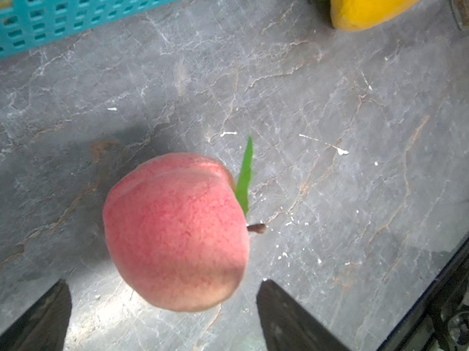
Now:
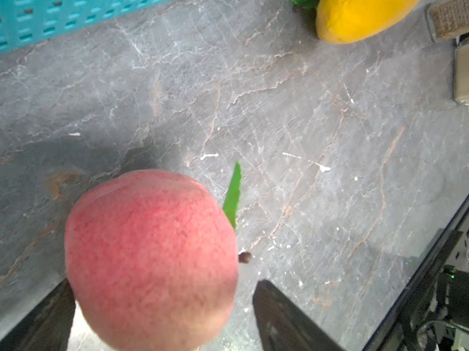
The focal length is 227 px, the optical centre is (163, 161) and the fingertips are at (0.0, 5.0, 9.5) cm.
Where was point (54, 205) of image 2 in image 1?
[95, 167]
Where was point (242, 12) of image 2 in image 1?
[258, 4]
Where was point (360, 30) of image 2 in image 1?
[373, 15]
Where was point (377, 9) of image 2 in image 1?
out of view
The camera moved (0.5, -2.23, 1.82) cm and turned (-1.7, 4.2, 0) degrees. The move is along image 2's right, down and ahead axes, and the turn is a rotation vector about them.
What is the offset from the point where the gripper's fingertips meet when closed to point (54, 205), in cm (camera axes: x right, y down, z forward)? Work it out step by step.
Match in image 1: (95, 167)
Lens distortion: small
Corrected for the turn = (95, 167) rotated by (1.7, -4.2, 0) degrees = (76, 160)
Shift in y = 160 - 205 = -45 px
Pixels from centre = 160 - 161 = -1 px
Depth = (focal length * move down - pixels from centre * move ahead) / shift = (227 * (-2.23) - (-1) * 1.82) / (-45) = (-506.21 - (-1.82)) / (-45) = -504.39 / (-45) = 11.2 cm
Right of the camera: about -5.4 cm
Down from the camera: about 2.0 cm
From the fingertips = (right, down, depth) - fingertips = (-5.4, 2.0, 11.2) - (0.0, 5.0, 9.5) = (-5.4, -3.0, 1.7) cm
Would closing now pinch that exact spot? no
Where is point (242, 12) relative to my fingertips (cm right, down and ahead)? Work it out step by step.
Match in image 1: (258, 4)
Lens distortion: small, but non-square pixels can throw off triangulation
Depth: about 17.8 cm
Right of the camera: about 6.2 cm
Down from the camera: about -11.0 cm
From the fingertips = (right, down, depth) - fingertips = (6.2, -11.0, 17.8) - (0.0, 5.0, 9.5) = (6.2, -16.0, 8.3) cm
Would closing now pinch that exact spot? no
